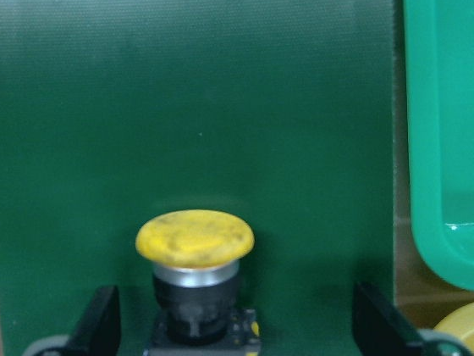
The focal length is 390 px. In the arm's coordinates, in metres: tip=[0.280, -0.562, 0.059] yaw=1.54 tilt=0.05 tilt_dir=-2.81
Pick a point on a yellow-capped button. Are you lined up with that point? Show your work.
Yellow-capped button: pixel (196, 237)
Going straight down, the gripper lands at: (234, 297)
Gap right in the picture ~ -0.014 m
Gap up in the picture ~ 0.033 m
Picture right, in the arm's axes = (cos(yaw), sin(yaw)) = (cos(1.54), sin(1.54)) = (0.031, 1.000)
Picture up, in the arm's axes = (-sin(yaw), cos(yaw)) = (-1.000, 0.031)
Move = gap right * picture right + gap up * picture up = -0.014 * (0.031, 1.000) + 0.033 * (-1.000, 0.031) = (-0.033, -0.013) m
Goal = tip + move = (0.280, -0.562) + (-0.033, -0.013) = (0.247, -0.575) m
Distance to move = sqrt((-0.033)**2 + (-0.013)**2) = 0.035 m
Lined up (within 0.02 m)? 0.035 >= 0.02, so no
